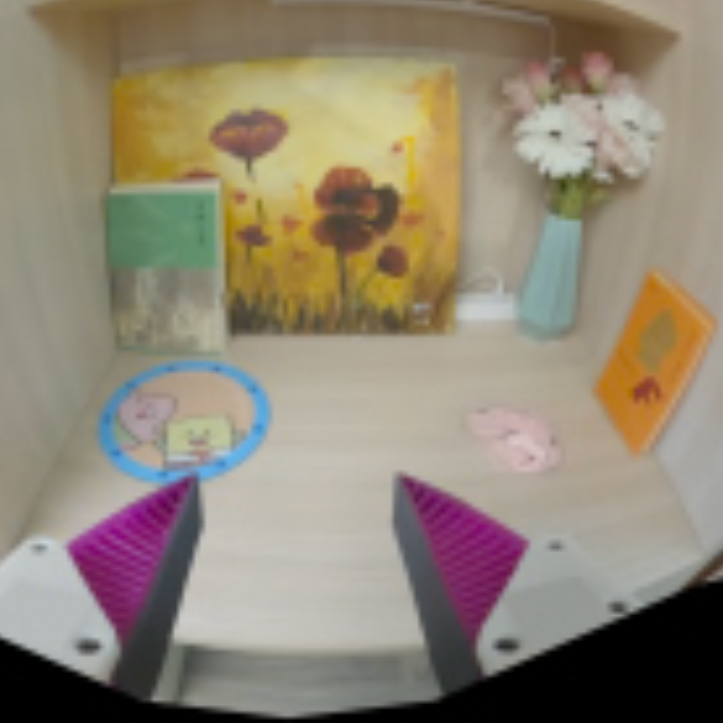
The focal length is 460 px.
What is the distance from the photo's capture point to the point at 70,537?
0.37m

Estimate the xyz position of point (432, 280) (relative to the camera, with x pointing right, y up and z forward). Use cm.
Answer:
(10.4, 11.5, 65.2)

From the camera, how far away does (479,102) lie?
0.59 m

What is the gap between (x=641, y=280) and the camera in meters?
0.53

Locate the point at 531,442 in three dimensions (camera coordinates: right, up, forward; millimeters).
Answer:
(190, -93, 480)

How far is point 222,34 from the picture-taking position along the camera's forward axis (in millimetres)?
504

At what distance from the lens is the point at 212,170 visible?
568mm

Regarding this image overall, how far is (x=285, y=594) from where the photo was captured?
14.36 inches

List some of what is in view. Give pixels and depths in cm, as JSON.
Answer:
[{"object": "greenish book", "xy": [170, 259], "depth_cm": 57.5}, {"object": "orange card", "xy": [652, 358], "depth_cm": 47.2}, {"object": "flower painting", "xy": [290, 191], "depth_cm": 58.8}]

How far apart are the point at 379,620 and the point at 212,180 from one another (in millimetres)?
569

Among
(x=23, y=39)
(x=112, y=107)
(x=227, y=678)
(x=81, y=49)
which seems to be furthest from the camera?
(x=227, y=678)

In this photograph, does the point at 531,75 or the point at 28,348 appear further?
the point at 531,75

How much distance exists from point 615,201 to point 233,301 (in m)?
0.59

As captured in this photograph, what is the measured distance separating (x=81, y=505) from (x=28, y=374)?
0.503ft

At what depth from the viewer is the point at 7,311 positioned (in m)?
0.35

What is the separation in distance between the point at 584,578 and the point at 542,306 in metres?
0.61

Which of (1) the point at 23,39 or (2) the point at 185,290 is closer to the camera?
(1) the point at 23,39

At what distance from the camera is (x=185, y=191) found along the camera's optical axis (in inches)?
21.20
